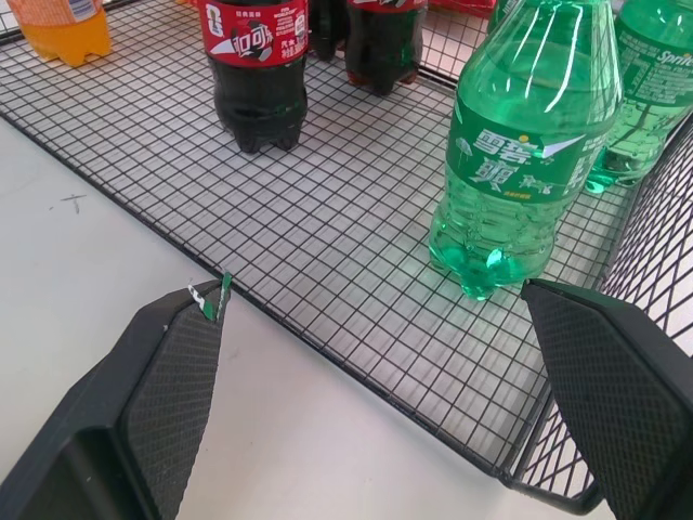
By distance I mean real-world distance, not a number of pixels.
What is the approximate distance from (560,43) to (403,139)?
18.5 cm

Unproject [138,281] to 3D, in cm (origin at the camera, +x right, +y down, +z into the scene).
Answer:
(-11.3, 1.2, 23.4)

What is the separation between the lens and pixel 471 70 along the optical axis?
167 millimetres

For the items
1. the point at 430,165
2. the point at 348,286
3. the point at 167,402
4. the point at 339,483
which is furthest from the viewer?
the point at 430,165

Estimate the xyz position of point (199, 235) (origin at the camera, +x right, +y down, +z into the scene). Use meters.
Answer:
(-0.087, -0.015, 0.258)

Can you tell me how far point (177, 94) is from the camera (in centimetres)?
34.9

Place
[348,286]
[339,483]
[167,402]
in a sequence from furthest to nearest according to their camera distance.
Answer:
[348,286] → [339,483] → [167,402]

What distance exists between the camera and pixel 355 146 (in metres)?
0.322

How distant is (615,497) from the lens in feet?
0.226

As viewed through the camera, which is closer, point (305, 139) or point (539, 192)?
point (539, 192)

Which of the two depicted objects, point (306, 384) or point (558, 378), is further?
point (306, 384)

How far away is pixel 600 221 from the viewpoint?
0.936 feet

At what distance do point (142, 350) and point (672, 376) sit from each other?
7.9cm

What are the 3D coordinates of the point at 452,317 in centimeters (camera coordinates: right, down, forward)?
(6.0, 3.2, 23.5)

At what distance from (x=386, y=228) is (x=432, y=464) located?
5.57 inches

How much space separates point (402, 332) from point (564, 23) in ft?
0.500

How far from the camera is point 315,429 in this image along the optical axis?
0.630 feet

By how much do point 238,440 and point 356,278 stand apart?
106mm

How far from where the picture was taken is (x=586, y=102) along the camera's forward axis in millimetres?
156

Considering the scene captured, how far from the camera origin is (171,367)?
0.070 metres

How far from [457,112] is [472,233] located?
0.202 feet

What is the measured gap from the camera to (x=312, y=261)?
0.252 metres
